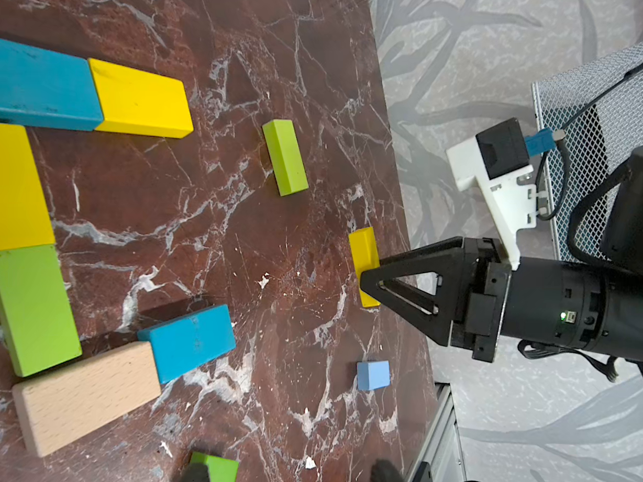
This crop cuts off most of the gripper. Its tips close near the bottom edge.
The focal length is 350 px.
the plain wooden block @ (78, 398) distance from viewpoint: 16.0 cm.
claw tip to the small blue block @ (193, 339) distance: 13.3 cm.
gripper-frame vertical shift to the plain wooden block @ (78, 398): Down by 2.9 cm.
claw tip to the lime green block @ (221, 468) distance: 14.5 cm.
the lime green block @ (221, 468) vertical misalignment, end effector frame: Down by 10.9 cm.
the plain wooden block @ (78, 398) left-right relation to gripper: Left.
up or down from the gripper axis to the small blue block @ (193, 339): Down.
